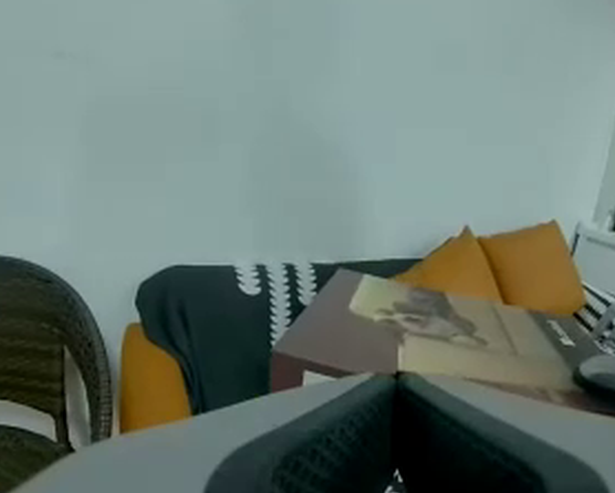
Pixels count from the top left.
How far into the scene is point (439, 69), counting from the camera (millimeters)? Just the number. 824
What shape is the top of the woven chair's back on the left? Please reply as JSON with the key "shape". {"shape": "curved"}
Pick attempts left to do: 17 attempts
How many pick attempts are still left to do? There are 17 attempts left to do.
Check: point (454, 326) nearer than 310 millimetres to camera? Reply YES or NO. YES
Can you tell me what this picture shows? A box-like object with a picture on its top sits on a pale surface in front of the gripper's dark fingers, with a sofa with orange cushions and a dark throw, a woven chair and a plain pale wall behind it.
